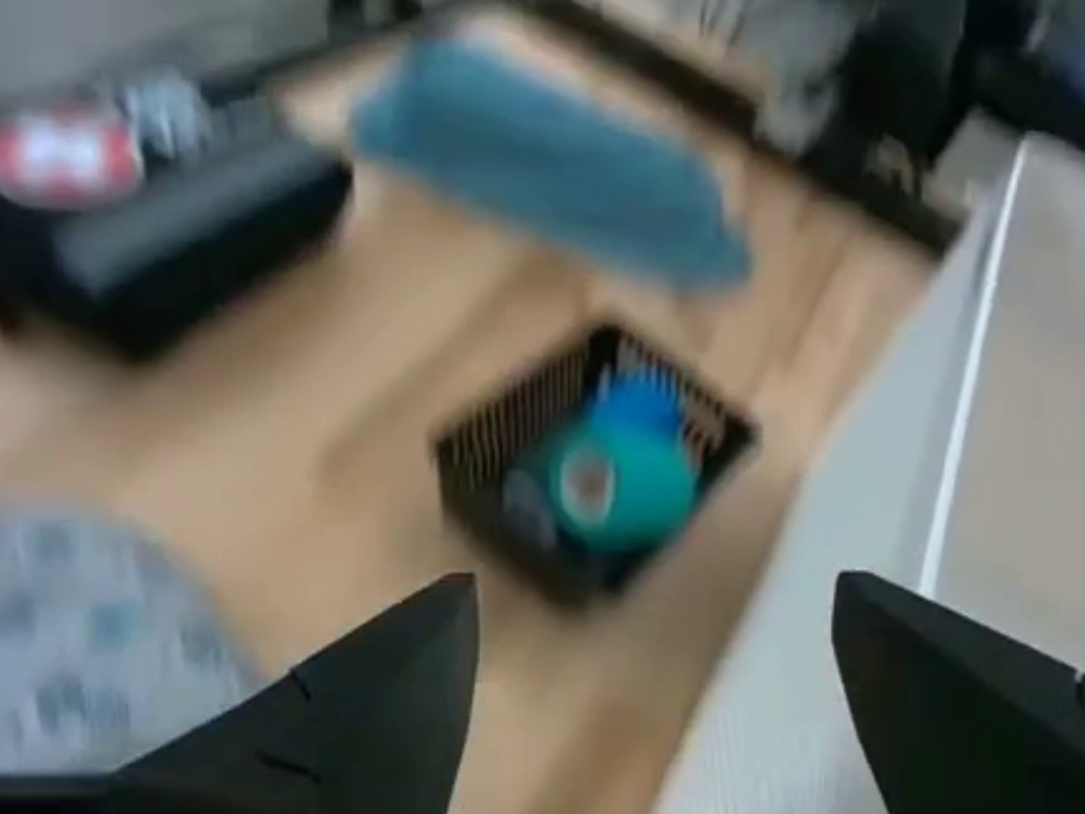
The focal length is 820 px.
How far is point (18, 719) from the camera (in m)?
0.226
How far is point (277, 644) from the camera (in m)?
0.341
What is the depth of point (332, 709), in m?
0.067
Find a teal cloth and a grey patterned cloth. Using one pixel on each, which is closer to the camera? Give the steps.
Teal cloth: pixel (501, 139), depth ≈ 54.3 cm
Grey patterned cloth: pixel (33, 654), depth ≈ 24.2 cm
Depths: 24.2 < 54.3
Answer: grey patterned cloth
